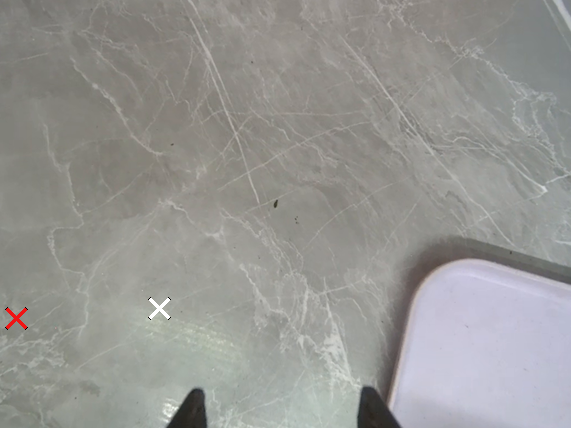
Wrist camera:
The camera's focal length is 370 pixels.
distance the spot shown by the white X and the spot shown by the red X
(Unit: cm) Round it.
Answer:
~9 centimeters
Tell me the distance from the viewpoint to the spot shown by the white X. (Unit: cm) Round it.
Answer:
~22 centimeters
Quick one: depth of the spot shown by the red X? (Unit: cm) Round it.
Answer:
~22 centimeters
